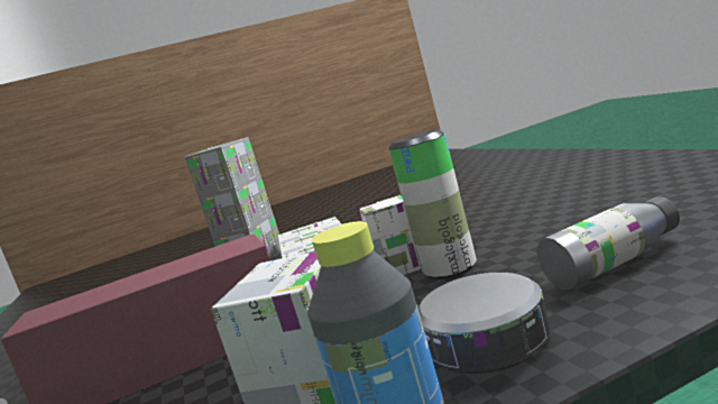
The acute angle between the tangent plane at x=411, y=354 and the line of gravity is 0°.
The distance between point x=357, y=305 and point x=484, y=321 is 10 centimetres.
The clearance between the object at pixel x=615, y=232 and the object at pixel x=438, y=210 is 8 centimetres.
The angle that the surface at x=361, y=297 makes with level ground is 57°.
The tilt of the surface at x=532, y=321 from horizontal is 90°.
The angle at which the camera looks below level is 11°.
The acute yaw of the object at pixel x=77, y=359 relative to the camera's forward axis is 74°.
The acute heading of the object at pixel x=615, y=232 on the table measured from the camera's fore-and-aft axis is 70°.
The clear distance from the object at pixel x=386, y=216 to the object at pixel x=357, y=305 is 22 centimetres.
